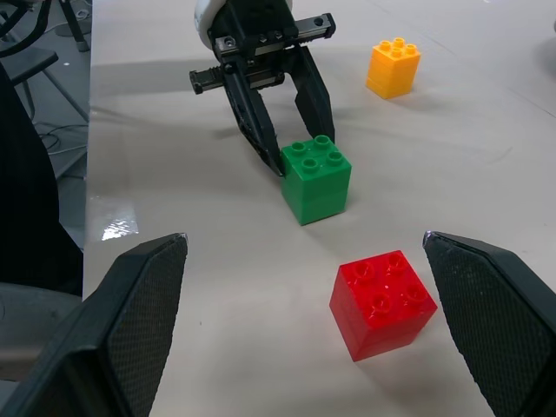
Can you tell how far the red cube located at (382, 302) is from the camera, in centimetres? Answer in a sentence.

The distance between the lens and the red cube located at (382, 302) is 13.5 centimetres.

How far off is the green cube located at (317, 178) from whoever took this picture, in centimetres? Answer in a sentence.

The distance from the camera to the green cube located at (317, 178) is 18.4 centimetres.

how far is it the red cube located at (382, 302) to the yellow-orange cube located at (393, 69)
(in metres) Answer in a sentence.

distance from the red cube located at (382, 302) to the yellow-orange cube located at (393, 69) is roughly 0.221 metres

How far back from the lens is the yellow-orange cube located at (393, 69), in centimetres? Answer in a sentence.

The yellow-orange cube located at (393, 69) is at a depth of 28.4 centimetres.

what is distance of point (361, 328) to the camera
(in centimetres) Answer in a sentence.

From the lens, point (361, 328) is about 13.5 centimetres away.

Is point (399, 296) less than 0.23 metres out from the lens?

Yes

